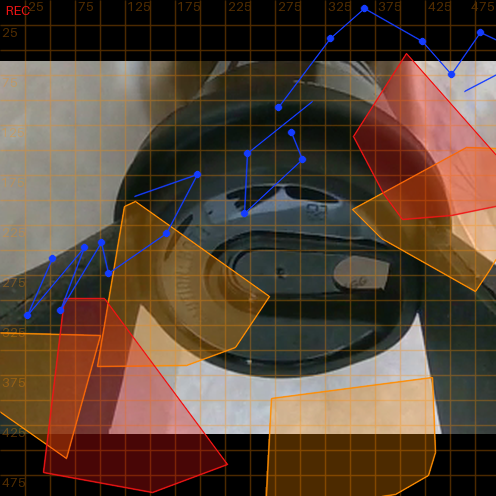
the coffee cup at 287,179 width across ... 7.8 centimeters
